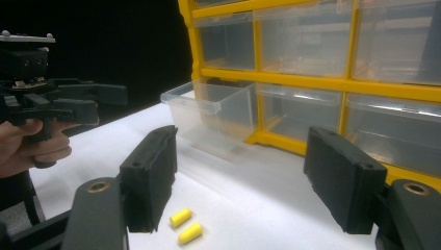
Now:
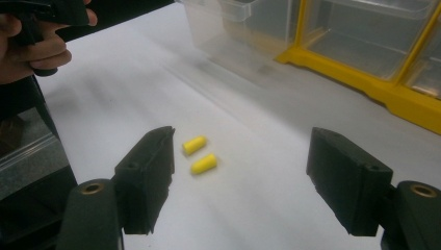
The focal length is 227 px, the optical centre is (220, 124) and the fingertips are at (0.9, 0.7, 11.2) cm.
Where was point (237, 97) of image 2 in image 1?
[216, 174]
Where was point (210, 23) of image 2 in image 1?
[190, 117]
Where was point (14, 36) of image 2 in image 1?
[30, 135]
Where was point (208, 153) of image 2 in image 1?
[194, 223]
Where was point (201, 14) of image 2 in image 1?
[182, 111]
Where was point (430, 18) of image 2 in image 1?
[341, 104]
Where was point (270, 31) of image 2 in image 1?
[238, 120]
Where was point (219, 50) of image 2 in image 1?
[199, 137]
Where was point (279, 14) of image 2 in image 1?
[242, 107]
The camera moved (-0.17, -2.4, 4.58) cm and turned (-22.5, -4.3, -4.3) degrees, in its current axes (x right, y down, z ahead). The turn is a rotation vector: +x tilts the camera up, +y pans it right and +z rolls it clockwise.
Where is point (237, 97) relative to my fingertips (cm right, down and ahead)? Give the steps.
Same point in image 1: (216, 174)
Lens distortion: small
Without the rotation = (216, 174) rotated by (22.5, 4.3, 4.3) degrees = (233, 84)
Parallax in y = 84 - 97 = -13 px
Pixels from centre = 84 - 124 = -40 px
Depth = (focal length × move down - pixels from centre × move ahead) / parallax = (227 × (-2.4) - (-40) × 4.58) / (-13) = (-544.8 - (-183.2)) / (-13) = -361.6 / (-13) = 27.8 cm
Right of the camera ≈ 2.2 cm
Down from the camera ≈ -3.4 cm
Offset = (right, down, depth) - fingertips = (2.2, -3.4, 27.8) - (0.9, 0.7, 11.2) = (1.3, -4.1, 16.6) cm
Would the fingertips close on that exact spot? no
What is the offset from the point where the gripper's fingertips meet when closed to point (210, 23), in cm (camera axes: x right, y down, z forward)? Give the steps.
Same point in image 1: (190, 117)
Lens distortion: small
Without the rotation = (190, 117) rotated by (22.5, 4.3, 4.3) degrees = (210, 20)
Parallax in y = 20 - 23 = -3 px, too small to triangulate
Depth by eye ≈ 26.3 cm
Right of the camera = (x - centre x) × depth / focal length = (210 - 220) × 26.3 / 227 = -1.2 cm
Down from the camera = (y - centre y) × depth / focal length = (23 - 124) × 26.3 / 227 = -11.7 cm
Offset = (right, down, depth) - fingertips = (-1.2, -11.7, 26.3) - (0.9, 0.7, 11.2) = (-2.1, -12.4, 15.1) cm
Would the fingertips close on that exact spot? no
